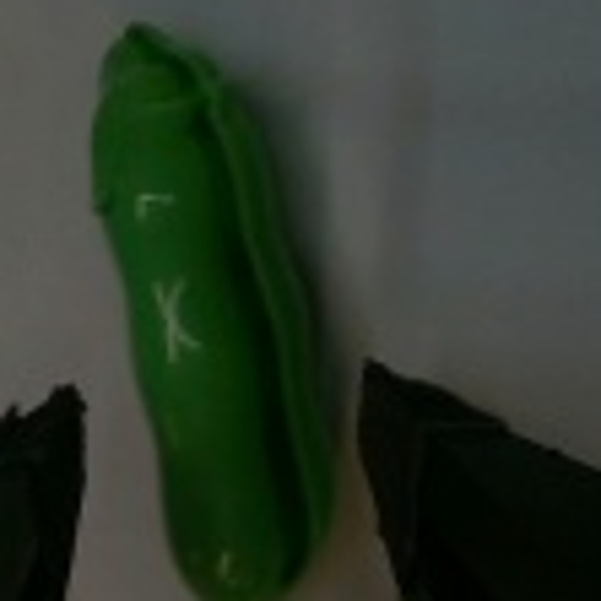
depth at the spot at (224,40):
6.2 inches.
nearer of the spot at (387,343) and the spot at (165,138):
The spot at (165,138).
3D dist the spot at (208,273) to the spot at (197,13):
1.7 inches.
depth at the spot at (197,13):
6.3 inches.
